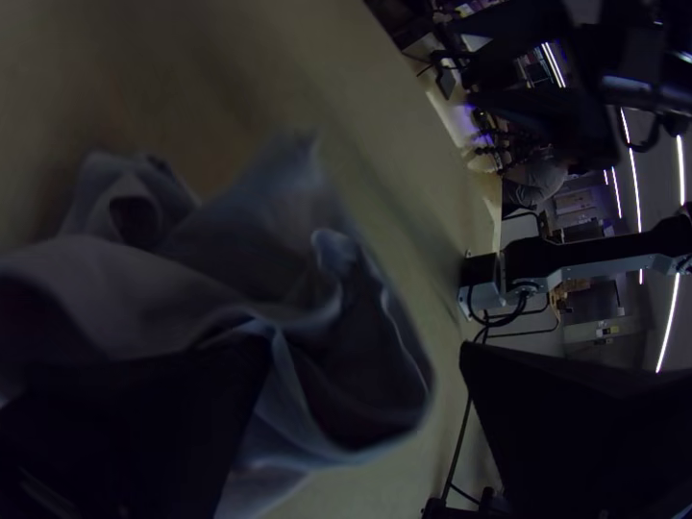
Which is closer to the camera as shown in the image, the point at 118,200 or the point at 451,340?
the point at 118,200

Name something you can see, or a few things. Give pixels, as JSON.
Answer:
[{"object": "cloth", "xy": [291, 279]}]

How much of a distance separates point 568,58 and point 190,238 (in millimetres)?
280

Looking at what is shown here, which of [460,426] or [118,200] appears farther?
[460,426]

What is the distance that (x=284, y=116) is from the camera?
0.275 metres

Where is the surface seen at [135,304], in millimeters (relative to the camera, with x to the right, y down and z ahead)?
(-99, 20, 133)

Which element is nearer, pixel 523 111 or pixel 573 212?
pixel 523 111

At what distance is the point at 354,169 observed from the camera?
336 mm

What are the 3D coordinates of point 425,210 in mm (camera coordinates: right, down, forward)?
(108, -68, 443)

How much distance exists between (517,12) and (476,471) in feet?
1.972

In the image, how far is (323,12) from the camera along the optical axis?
36.1 centimetres

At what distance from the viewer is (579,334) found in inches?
154.03

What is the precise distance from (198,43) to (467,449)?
59.5cm

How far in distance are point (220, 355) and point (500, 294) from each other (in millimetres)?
453

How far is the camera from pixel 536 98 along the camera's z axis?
0.541 ft

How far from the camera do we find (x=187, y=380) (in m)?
0.059

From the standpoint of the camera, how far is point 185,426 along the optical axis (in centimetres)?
5.7

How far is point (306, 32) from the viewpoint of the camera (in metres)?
0.324
